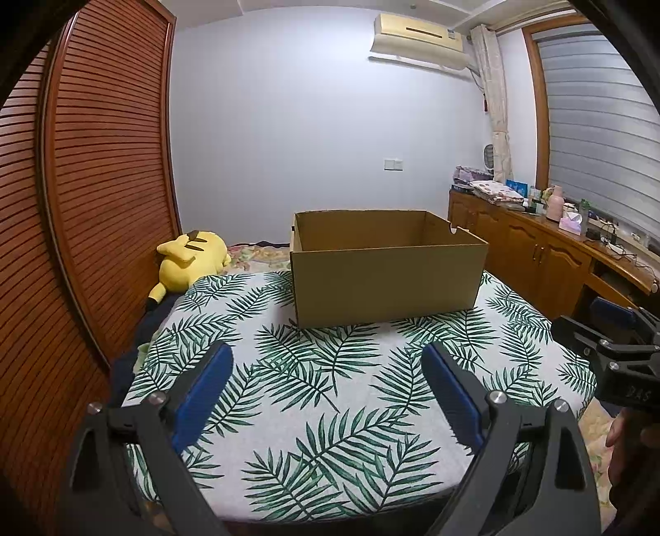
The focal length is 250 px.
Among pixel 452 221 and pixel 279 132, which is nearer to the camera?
pixel 279 132

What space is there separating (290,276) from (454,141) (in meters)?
2.09

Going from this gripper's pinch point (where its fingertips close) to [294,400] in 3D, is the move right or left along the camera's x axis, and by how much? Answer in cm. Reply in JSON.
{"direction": "left", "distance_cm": 3.5}

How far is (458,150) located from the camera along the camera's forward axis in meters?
1.82

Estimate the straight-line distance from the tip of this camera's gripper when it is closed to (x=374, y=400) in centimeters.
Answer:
15.5

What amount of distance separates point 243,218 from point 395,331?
184.8 cm

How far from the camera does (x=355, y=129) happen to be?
1.73 metres

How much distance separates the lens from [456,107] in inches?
64.61

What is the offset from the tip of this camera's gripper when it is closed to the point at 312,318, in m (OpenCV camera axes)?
(-0.021, 0.026, 0.213)

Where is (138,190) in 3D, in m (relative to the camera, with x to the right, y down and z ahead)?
(-0.687, -0.304, 0.694)

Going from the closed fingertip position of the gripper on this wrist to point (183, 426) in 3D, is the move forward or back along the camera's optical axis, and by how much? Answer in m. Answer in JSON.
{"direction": "back", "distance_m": 0.067}

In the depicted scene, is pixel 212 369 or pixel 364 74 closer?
pixel 212 369

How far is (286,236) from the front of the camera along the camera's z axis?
205.2 cm

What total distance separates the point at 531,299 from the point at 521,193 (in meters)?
0.82

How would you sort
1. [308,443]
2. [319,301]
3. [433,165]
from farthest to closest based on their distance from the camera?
[433,165] → [319,301] → [308,443]

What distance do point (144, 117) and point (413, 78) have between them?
6.413 ft

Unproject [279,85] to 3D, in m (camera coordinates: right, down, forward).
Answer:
(-0.367, -1.418, 1.496)

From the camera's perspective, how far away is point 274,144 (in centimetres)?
171.0

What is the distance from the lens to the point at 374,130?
1.74 metres

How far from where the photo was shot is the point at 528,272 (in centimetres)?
118.6

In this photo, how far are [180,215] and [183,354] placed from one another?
6.422ft

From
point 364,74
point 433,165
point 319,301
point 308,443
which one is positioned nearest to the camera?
point 308,443

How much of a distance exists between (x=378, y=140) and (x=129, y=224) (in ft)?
5.89

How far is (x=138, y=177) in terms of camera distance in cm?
68.6

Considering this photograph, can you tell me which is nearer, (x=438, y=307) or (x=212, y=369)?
(x=212, y=369)

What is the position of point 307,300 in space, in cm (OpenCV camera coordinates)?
(-2.7, 3.5, 33.0)

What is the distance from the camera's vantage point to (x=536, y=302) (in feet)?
3.65
